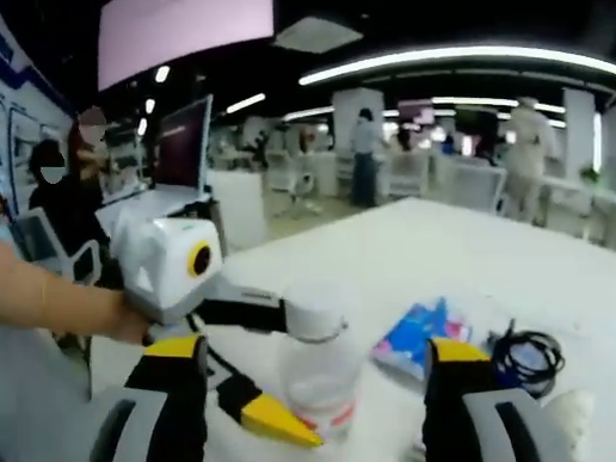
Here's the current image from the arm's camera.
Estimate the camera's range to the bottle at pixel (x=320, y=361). Roughly 12.8 cm
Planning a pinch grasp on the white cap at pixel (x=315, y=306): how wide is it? Roughly 3.1 cm
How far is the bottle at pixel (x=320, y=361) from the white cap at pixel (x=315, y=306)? Roughly 3.6 cm
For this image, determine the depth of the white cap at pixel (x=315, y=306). Roughly 12.4 cm
